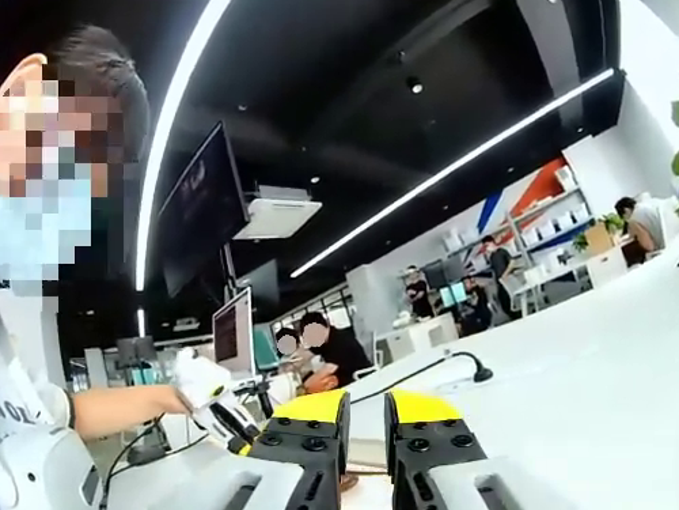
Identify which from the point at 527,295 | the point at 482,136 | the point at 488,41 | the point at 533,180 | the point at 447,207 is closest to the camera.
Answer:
the point at 488,41

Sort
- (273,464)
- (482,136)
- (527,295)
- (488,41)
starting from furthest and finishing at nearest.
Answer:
(482,136), (527,295), (488,41), (273,464)

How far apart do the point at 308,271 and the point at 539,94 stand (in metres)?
5.393

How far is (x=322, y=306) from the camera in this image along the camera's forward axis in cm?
617.9

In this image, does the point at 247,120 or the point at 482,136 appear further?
the point at 482,136

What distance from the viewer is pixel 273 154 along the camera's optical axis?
3.144m

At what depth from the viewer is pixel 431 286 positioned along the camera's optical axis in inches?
168.18

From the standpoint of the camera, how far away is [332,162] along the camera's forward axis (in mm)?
3510

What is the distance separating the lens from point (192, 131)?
2.476 m

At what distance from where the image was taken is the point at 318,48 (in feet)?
6.729

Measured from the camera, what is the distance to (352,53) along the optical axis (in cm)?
216.1

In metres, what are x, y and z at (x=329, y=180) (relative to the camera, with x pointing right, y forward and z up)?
(-0.148, 3.812, 1.012)

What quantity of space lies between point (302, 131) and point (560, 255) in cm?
302.4

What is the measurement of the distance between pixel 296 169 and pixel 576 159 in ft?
15.124

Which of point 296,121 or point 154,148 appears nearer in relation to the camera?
point 154,148

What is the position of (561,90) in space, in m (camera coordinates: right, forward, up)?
(2.789, 2.414, 2.191)

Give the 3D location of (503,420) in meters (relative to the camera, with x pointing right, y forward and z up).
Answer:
(0.183, 0.248, -0.191)

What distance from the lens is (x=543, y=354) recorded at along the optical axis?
15.68 inches

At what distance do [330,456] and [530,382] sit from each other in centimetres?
38.8

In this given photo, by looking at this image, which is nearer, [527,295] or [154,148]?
[154,148]

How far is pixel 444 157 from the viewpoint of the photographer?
12.752ft

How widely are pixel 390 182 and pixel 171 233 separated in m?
3.692

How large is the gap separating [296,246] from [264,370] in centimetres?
349.5
